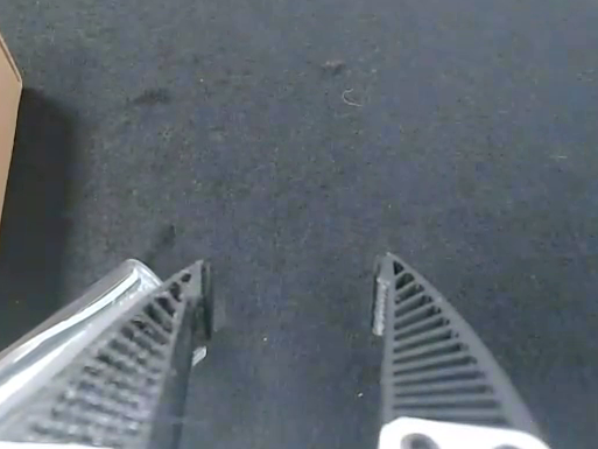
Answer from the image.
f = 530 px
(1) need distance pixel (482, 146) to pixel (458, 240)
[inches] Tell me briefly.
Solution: Taking depth into account, pixel (482, 146) and pixel (458, 240) are 2.0 inches apart.
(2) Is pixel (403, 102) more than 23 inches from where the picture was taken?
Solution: no
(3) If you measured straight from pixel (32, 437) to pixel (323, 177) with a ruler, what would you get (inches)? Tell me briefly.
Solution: The real-world distance between pixel (32, 437) and pixel (323, 177) is approximately 6.5 inches.
